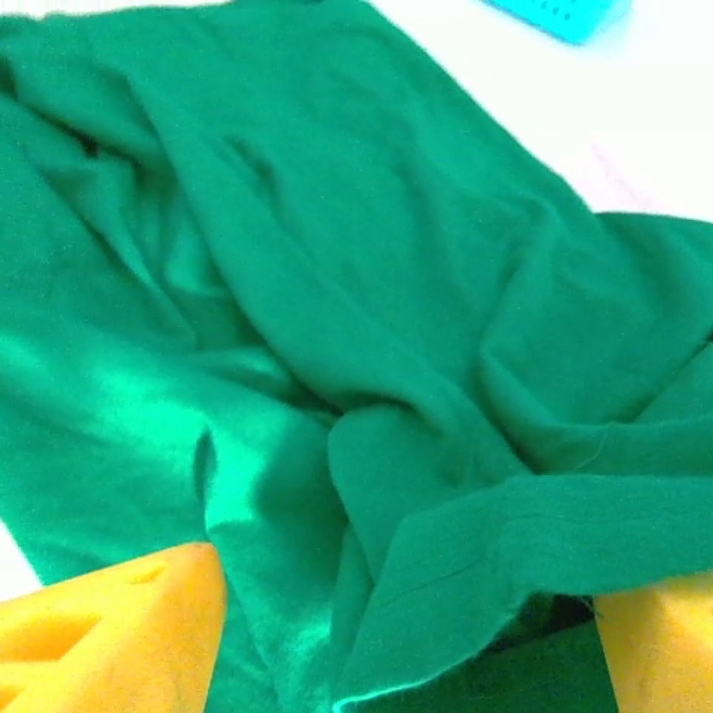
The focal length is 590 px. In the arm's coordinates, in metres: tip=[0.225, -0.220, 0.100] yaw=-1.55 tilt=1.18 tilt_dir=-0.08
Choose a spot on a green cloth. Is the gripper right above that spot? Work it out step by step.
Green cloth: pixel (260, 303)
Spot straight below the gripper: (393, 597)
Offset right in the image ~ -0.038 m
Offset up in the image ~ 0.109 m
Image right, in the arm's axes = (cos(yaw), sin(yaw)) = (cos(-1.55), sin(-1.55)) = (0.021, -1.000)
Image up, in the arm's axes = (-sin(yaw), cos(yaw)) = (1.000, 0.021)
Move = offset right * image right + offset up * image up = -0.038 * (0.021, -1.000) + 0.109 * (1.000, 0.021) = (0.108, 0.040) m
New position = tip + move = (0.225, -0.220) + (0.108, 0.040) = (0.333, -0.180) m
Length of the move = sqrt(0.108**2 + 0.040**2) = 0.115 m
Lined up (within 0.02 m)? 0.115 >= 0.02, so no
